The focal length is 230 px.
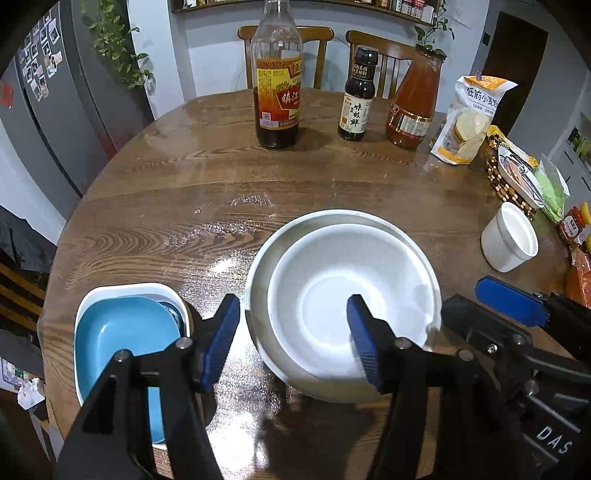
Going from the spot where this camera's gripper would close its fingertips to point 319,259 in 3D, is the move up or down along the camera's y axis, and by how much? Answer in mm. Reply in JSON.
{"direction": "up", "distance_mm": 21}

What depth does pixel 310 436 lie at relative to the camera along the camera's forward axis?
0.134 m

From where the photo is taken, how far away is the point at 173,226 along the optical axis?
0.769 feet

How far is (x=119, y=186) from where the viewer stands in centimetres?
27.0

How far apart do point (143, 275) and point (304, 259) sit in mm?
174

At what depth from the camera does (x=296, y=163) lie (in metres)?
0.296

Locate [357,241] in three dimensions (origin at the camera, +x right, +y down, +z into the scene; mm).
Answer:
(48, 0, 177)

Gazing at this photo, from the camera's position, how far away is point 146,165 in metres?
0.294

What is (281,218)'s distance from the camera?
24.5 cm

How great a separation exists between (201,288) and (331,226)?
5.21 inches

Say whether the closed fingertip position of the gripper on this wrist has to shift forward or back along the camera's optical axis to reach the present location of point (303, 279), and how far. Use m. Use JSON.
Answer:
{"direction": "forward", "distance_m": 0.047}

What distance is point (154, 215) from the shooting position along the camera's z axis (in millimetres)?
242

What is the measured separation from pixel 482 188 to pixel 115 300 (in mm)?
557

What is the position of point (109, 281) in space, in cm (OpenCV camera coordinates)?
(-21.6, 4.6, 19.2)

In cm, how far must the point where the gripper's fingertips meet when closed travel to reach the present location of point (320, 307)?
5.6

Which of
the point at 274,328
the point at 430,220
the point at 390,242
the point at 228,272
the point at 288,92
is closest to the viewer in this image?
the point at 274,328

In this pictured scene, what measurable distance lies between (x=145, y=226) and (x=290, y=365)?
9.18 inches

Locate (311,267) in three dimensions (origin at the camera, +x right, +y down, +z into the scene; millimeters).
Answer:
(12, 20, 179)

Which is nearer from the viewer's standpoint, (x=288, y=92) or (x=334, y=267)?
(x=334, y=267)

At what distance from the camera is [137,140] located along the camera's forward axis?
13.39 inches

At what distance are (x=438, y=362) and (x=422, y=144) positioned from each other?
416 mm

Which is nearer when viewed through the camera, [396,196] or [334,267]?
[334,267]

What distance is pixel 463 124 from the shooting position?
0.258m

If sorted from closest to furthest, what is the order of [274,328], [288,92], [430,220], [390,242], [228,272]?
[274,328] < [390,242] < [228,272] < [288,92] < [430,220]

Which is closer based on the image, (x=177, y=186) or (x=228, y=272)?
(x=228, y=272)

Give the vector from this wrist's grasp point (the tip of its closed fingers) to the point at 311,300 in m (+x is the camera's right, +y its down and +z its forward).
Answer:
(0.012, 0.014, 0.050)

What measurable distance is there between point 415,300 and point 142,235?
0.292 meters
